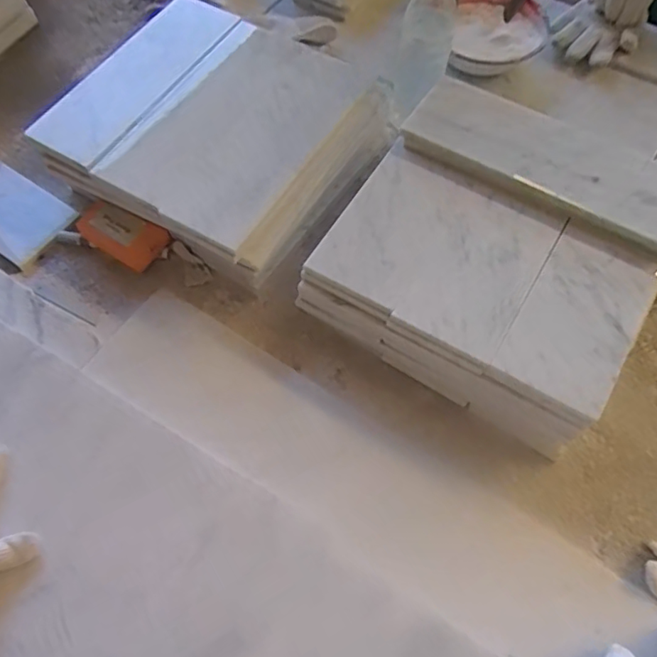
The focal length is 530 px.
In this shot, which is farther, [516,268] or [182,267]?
[182,267]

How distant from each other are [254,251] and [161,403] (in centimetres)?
18.8

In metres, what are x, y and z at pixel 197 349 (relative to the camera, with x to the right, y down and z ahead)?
(-0.148, 0.025, 0.590)

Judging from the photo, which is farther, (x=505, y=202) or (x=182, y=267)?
(x=182, y=267)

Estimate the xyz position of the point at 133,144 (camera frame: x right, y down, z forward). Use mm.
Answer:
(-228, -212, 630)

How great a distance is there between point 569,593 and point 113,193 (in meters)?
0.618

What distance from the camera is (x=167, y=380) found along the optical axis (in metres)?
0.566

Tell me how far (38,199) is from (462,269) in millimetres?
586

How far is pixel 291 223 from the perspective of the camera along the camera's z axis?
61.0 centimetres

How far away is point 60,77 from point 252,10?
1.017 ft

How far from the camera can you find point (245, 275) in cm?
59.8

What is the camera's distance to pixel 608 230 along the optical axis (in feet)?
1.798

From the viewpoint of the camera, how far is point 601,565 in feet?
1.626

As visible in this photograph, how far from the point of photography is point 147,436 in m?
0.530

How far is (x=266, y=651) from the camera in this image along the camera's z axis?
443mm

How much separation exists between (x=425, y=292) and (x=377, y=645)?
32.3cm

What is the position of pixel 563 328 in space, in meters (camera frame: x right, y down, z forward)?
(0.216, 0.002, 0.510)

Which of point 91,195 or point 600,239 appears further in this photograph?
point 91,195

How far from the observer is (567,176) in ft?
1.852

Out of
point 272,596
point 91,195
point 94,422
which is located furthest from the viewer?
point 91,195

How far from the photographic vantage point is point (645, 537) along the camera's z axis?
515 millimetres

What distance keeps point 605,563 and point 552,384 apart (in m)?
0.179

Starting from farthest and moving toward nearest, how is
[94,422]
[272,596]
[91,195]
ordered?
[91,195] → [94,422] → [272,596]
